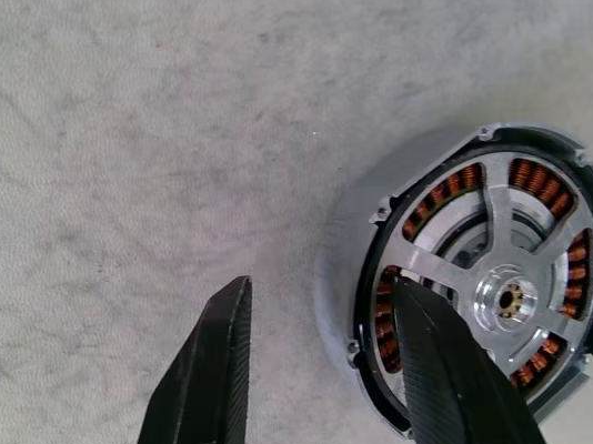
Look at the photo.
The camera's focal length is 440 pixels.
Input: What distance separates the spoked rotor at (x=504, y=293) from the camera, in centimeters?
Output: 11.8
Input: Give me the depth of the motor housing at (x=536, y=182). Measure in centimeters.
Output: 12.6
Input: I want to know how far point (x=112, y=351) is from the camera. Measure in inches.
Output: 4.5
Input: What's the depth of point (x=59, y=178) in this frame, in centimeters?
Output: 10.7
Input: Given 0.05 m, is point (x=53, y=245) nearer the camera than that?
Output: No.
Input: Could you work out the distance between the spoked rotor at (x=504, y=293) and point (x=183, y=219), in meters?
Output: 0.088
